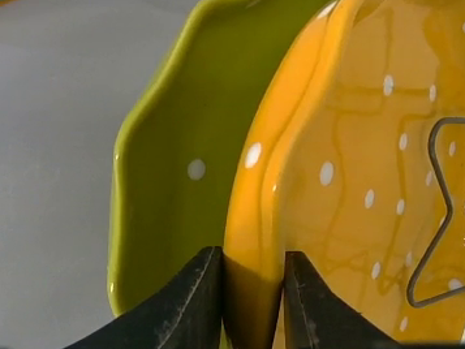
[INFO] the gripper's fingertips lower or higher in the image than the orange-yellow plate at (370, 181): lower
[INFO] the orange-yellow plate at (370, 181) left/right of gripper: right
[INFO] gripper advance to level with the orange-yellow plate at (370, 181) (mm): 51
